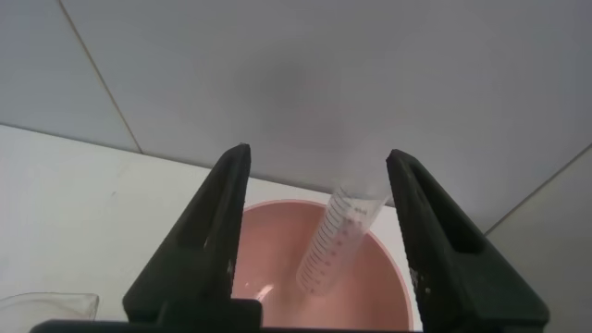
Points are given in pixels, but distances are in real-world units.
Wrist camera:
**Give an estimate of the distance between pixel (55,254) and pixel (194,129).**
around 17 centimetres

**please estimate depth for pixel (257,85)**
around 24 centimetres

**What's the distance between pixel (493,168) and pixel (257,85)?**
around 21 centimetres

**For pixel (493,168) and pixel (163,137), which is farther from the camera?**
pixel (163,137)

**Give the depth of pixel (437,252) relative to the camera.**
around 9 centimetres

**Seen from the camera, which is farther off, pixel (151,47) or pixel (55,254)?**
pixel (55,254)

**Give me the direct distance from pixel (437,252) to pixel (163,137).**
around 30 centimetres

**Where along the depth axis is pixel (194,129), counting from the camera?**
around 29 centimetres

